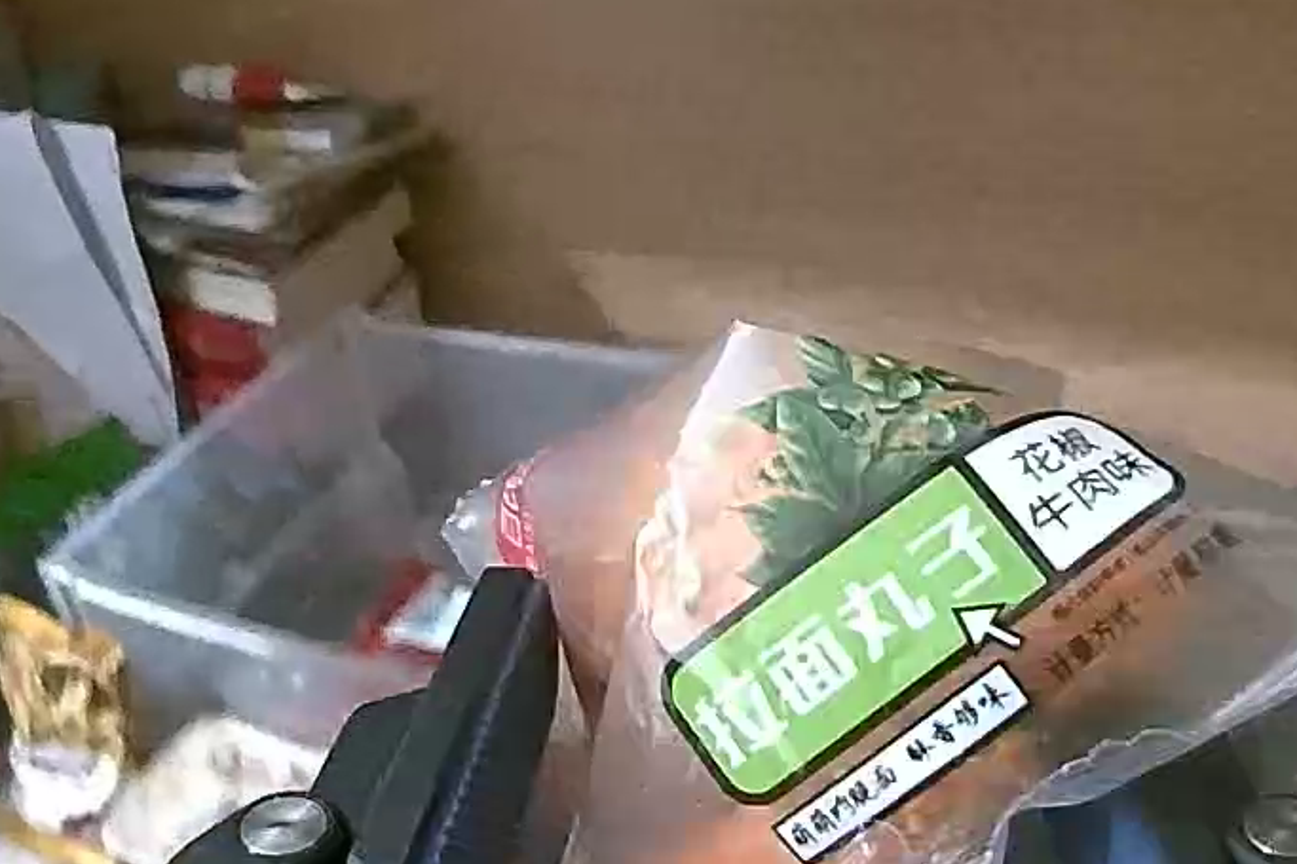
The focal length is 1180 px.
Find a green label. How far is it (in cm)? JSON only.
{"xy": [897, 599], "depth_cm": 9.2}
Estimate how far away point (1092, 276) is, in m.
0.409
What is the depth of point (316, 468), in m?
0.383
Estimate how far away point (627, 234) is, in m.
0.466
